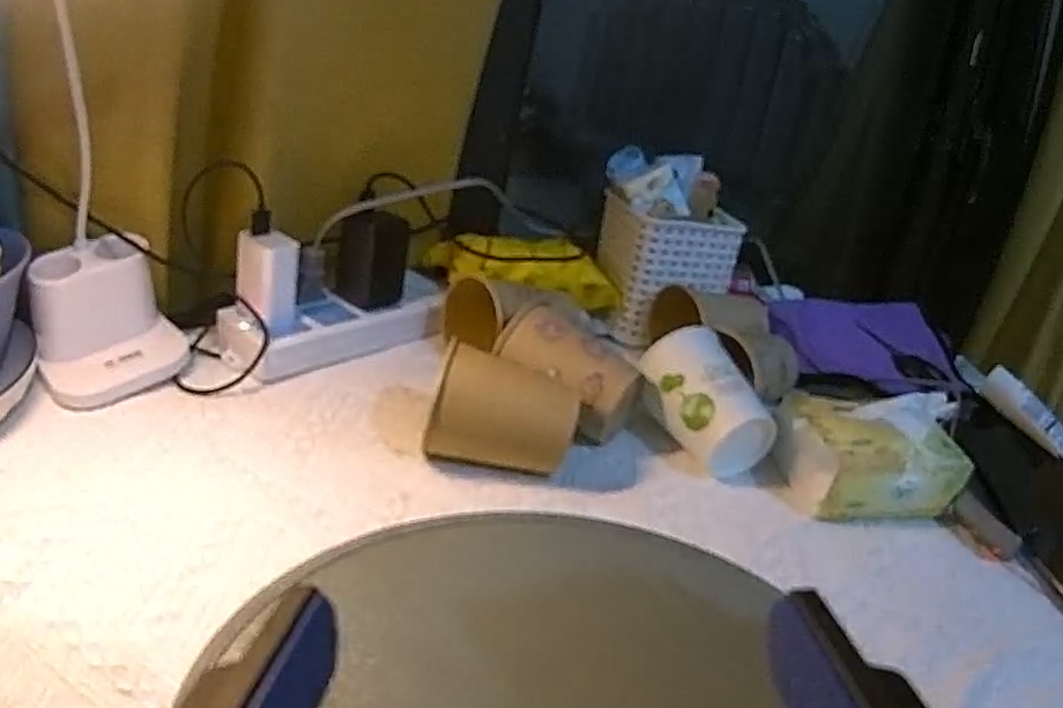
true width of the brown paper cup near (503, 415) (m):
0.078
